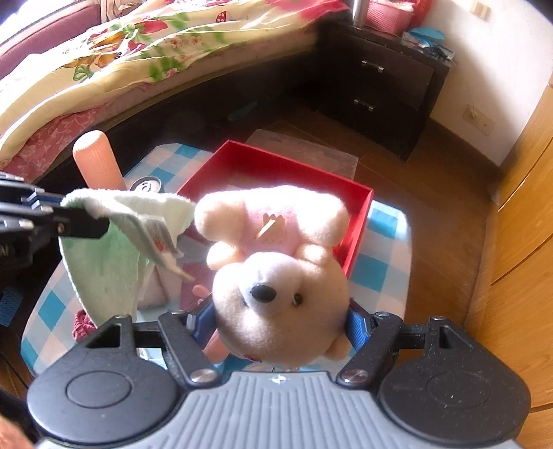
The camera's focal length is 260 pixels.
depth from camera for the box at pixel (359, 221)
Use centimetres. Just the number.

39.8

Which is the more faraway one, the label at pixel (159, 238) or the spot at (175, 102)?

spot at (175, 102)

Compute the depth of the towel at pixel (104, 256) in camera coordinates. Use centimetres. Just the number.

15.4

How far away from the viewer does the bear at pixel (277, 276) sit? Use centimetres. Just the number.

9.4

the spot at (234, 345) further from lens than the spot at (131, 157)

No.

